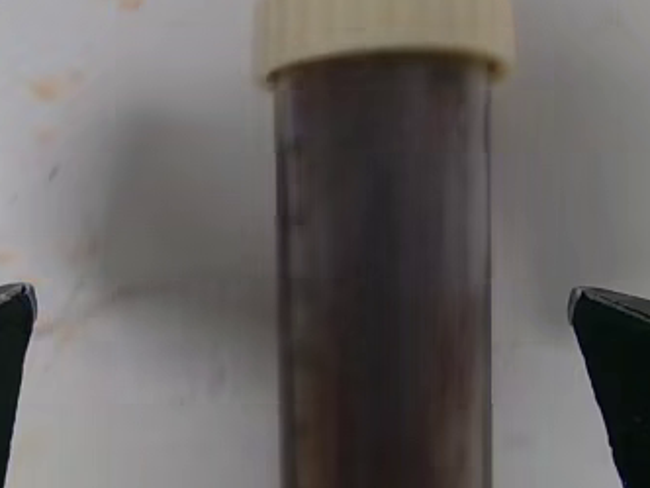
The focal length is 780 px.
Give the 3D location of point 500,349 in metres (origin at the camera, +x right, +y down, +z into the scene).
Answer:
(0.025, 0.015, 0.113)

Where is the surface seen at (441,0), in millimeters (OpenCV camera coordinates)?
(14, -30, 97)

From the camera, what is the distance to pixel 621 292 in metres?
0.104

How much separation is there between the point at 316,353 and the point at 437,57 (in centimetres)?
4.0

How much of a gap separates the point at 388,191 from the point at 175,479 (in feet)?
0.194

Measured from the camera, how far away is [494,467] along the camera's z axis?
10.9 centimetres

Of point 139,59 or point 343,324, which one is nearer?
point 343,324

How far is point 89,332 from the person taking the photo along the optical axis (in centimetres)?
12.3

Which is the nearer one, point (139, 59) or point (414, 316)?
point (414, 316)

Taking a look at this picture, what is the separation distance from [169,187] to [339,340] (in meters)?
0.043

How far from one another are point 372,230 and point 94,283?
0.052m

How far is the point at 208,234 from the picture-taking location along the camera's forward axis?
123mm

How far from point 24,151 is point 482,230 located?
0.075 m

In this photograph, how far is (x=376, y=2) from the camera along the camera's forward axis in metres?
0.096

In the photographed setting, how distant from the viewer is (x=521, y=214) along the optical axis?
0.379 feet

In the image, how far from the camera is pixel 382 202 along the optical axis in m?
0.096

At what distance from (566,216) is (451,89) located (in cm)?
3.0

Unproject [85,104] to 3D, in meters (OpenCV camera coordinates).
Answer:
(-0.039, -0.023, 0.124)

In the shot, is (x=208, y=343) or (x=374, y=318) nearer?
(x=374, y=318)

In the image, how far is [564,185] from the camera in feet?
0.380

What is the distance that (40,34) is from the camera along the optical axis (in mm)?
124
